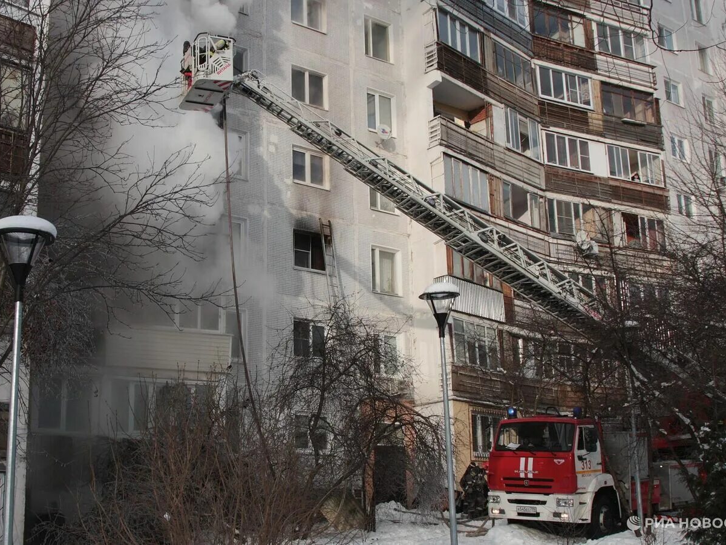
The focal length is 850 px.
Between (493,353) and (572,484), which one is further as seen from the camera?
(493,353)

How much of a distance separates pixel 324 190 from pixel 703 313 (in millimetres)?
14539

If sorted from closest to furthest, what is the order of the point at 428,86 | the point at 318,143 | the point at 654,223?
1. the point at 318,143
2. the point at 428,86
3. the point at 654,223

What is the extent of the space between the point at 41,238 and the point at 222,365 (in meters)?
13.0

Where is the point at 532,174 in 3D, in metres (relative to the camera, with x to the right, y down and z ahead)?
(6.45, -3.71, 32.53)

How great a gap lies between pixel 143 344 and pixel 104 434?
2.34 meters

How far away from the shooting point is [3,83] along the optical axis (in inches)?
629

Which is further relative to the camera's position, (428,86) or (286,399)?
(428,86)

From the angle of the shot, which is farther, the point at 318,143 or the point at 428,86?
the point at 428,86

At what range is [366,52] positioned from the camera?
29.9 m

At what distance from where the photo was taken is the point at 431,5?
96.0 feet

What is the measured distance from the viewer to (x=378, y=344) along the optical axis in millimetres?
20489

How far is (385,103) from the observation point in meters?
29.6

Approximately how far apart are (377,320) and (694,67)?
84.3 ft

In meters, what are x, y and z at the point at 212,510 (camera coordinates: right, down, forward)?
(-1.63, 2.57, 9.23)

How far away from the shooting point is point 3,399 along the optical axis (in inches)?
639

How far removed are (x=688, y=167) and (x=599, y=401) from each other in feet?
33.8

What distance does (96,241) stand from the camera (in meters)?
12.0

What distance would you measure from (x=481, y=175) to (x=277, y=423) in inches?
739

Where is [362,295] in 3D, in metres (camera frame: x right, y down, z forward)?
(-0.01, 0.73, 26.89)

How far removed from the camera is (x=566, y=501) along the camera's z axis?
16523mm

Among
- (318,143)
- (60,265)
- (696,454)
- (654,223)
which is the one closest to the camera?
(60,265)

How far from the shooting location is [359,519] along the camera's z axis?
1855 cm
